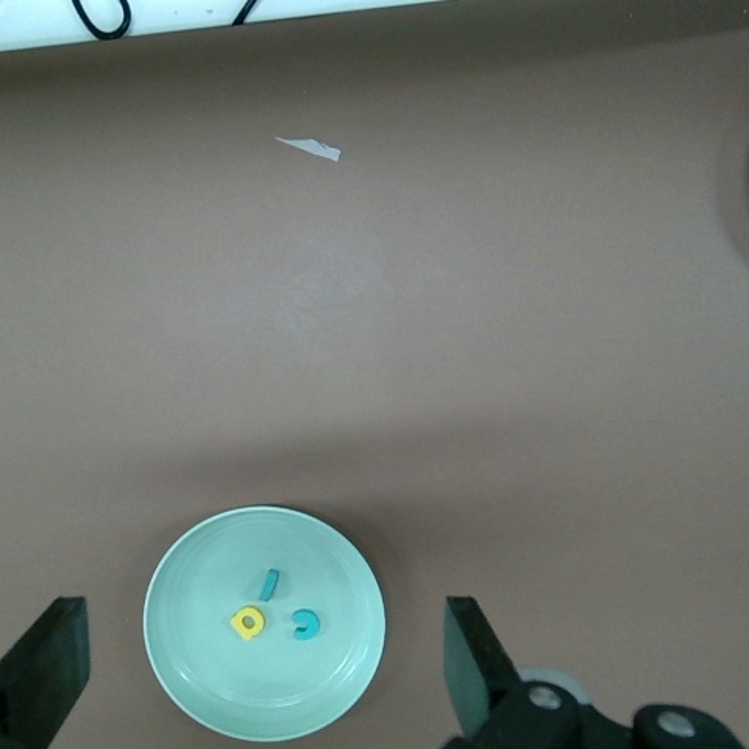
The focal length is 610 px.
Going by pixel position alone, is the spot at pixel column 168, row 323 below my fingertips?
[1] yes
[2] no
[2] no
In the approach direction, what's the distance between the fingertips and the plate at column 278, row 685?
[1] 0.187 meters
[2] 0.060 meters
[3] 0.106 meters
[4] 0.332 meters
[4] 0.332 meters
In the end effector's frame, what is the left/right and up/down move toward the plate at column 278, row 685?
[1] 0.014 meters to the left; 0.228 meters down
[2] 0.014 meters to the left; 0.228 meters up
[1] 0.014 meters to the left; 0.228 meters down
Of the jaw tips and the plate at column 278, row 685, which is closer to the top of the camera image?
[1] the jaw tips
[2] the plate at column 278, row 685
[1] the jaw tips
